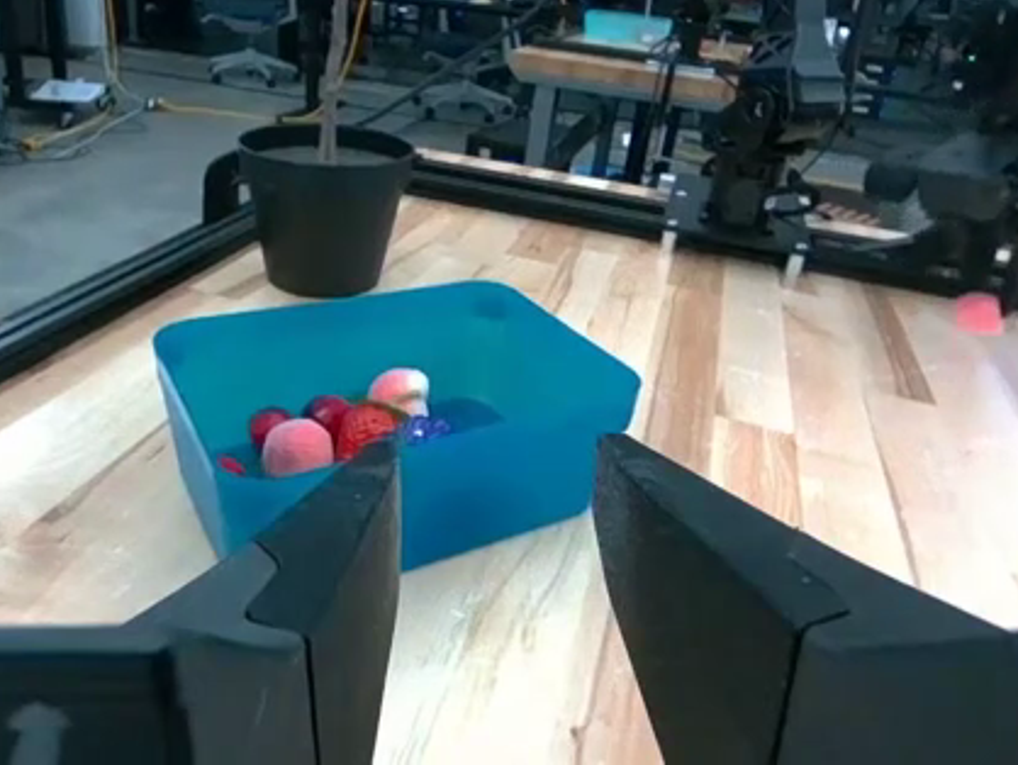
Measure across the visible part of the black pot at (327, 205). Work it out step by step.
Real size ≈ 9.4 cm
Edge pixels: (256, 210), (395, 210)
Size in the image = 395 - 256 = 139 px
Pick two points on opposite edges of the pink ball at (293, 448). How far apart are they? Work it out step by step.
Real size ≈ 3.1 cm
Edge pixels: (264, 448), (332, 448)
Size in the image = 332 - 264 = 68 px
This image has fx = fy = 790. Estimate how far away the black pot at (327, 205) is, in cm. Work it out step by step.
Depth = focal length · real size / size in the image = 790 · 9.4 / 139 = 53.4 cm
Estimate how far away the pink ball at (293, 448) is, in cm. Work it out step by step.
Depth = focal length · real size / size in the image = 790 · 3.1 / 68 = 36.0 cm
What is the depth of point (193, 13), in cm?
521.7
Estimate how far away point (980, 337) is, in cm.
60.2
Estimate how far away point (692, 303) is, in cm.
61.5
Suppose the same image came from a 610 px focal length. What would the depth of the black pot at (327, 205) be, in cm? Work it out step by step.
Depth = focal length · real size / size in the image = 610 · 9.4 / 139 = 41.3 cm
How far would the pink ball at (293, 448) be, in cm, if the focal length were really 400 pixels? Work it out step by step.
Depth = focal length · real size / size in the image = 400 · 3.1 / 68 = 18.2 cm
